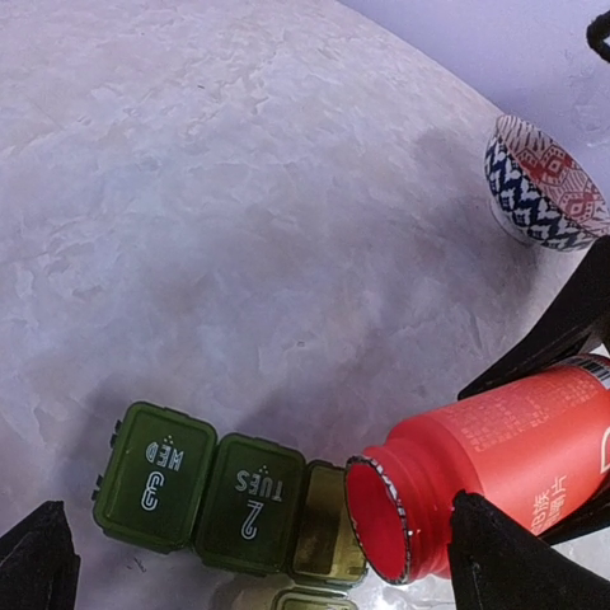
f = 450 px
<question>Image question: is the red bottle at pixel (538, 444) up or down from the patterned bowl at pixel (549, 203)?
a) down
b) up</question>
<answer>a</answer>
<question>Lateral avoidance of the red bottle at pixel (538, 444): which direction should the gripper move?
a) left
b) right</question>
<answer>a</answer>
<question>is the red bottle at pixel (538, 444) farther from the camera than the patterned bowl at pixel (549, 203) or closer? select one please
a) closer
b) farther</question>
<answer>a</answer>
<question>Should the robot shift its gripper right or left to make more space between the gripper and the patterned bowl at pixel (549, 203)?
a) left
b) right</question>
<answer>a</answer>
